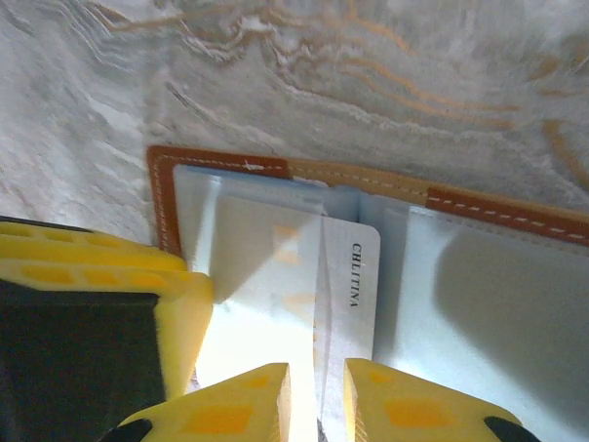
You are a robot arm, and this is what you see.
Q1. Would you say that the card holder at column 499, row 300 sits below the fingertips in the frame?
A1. No.

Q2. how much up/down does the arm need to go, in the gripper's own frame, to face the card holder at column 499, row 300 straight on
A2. 2.0 cm up in the wrist view.

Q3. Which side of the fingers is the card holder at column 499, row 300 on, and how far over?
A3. Probably 4.3 cm right.

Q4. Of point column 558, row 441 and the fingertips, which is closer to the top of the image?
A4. The fingertips are closer to the top edge than point column 558, row 441.

